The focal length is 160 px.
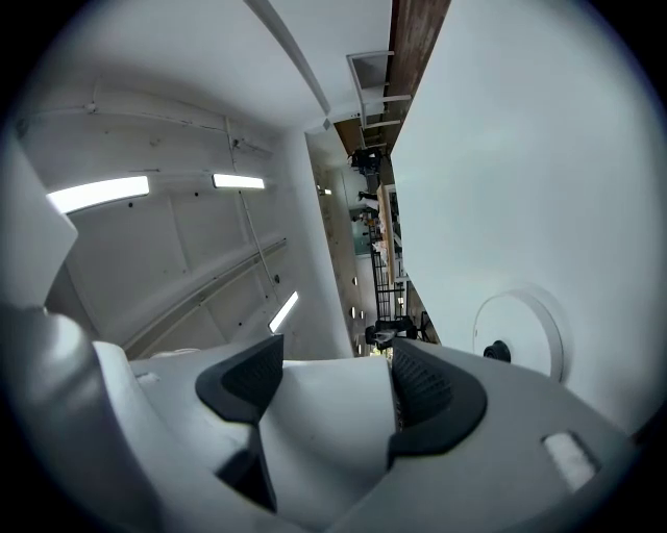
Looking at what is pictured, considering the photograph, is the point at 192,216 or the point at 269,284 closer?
the point at 192,216

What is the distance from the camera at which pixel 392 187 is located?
1356 millimetres

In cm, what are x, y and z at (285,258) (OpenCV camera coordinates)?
(-144.3, -12.6, 432.6)

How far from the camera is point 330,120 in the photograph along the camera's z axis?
2.910 metres

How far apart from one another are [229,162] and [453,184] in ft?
11.489

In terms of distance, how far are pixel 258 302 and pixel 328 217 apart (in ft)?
11.929

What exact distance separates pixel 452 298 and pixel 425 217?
211 millimetres

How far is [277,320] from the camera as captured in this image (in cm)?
263.1

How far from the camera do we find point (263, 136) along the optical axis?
2951mm

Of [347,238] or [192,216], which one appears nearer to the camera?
[192,216]

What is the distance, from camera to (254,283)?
3148 millimetres

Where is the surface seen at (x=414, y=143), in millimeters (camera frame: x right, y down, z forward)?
(193, -297, 310)

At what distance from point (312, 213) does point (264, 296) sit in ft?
7.588

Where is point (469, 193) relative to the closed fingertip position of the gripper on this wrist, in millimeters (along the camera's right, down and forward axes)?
(189, -149, 59)

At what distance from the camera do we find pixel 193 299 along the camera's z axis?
1749 mm

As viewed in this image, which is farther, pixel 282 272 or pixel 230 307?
pixel 282 272

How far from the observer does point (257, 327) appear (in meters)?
3.022

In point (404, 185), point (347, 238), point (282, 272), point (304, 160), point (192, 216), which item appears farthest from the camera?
point (347, 238)

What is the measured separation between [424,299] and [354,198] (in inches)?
209.60

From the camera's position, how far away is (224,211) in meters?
2.378

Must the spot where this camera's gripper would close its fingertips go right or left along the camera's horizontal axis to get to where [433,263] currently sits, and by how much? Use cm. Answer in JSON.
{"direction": "right", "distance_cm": 24.8}

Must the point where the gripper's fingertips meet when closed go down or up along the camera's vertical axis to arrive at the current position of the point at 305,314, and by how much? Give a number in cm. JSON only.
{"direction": "down", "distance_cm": 172.4}

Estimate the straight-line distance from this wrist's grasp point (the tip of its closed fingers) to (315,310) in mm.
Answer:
5243

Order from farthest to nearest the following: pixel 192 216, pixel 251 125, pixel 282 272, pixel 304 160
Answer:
pixel 282 272
pixel 304 160
pixel 251 125
pixel 192 216

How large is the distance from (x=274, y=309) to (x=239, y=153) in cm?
361.7

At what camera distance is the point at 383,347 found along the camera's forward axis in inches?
88.71

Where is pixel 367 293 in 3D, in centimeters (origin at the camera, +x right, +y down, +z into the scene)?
(120.4, 115.4, 592.2)
